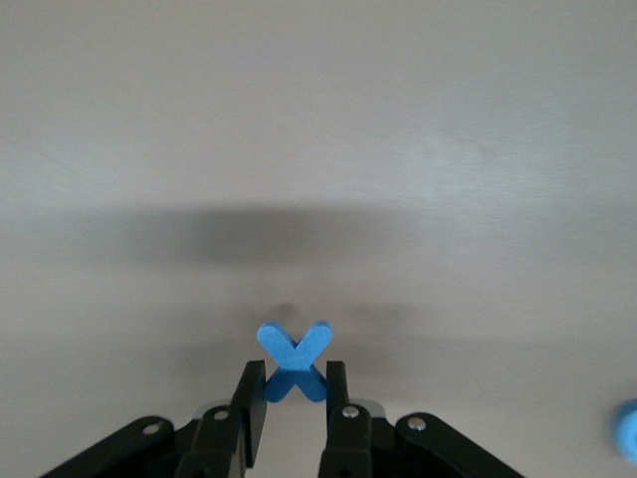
Give the 3D distance separating point 119,38 and point 49,354. In centimeters, please. A rough figure will do. Say it as you would aloud.

Seventeen centimetres

Give the 3D distance separating point 246,297 and point 127,225. In centimeters, please. A rough figure will do. Say it as you would aloud.

Seven centimetres

Give the 3D distance separating point 253,278 and point 562,116. In centimeters, please. A rough figure will do. Say it as you would aloud.

Seventeen centimetres

the depth at point 246,297? In centimeters, please. A rough figure will do. Say it as you would aloud.

Twenty centimetres

How far does point 119,38 lie from the point of view of this shot? In centimeters, please. A rough figure will do. Say it as you would aloud.

Nineteen centimetres

Is the distance from the camera to point 562,116 greater than the distance to point 28,387?

Nope

I want to know how far point 127,225 is from the camera. In centimeters, please. A rough figure will do. Say it as you would aloud.

Twenty centimetres

What's the depth of point 49,354 in this frame? In centimeters, please. A rough figure will do. Say it as you would aloud.

Twenty-one centimetres

